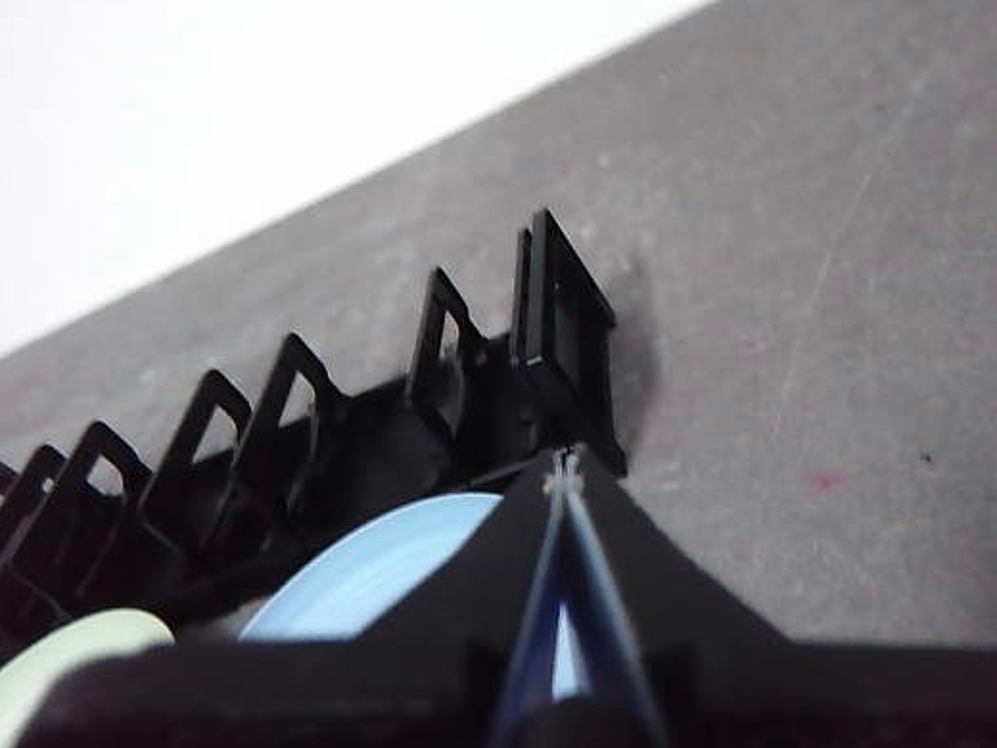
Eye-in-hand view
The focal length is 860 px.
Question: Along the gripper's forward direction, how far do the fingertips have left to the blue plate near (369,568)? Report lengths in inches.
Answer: The blue plate near (369,568) lies ahead of the gripper tips, along the gripper axis, by 8.1 inches.

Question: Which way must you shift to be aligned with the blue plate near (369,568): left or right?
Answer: The blue plate near (369,568) lies to the gripper's left.

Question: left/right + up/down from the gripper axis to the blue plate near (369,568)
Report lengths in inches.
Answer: In the tool frame, pointing the fingers straight at the blue plate near (369,568) calls for a shift of 3.5 inches to the left and 7.0 inches down.

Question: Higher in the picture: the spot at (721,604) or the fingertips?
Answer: The fingertips are higher in the picture.

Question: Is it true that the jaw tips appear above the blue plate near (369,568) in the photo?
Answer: Yes.

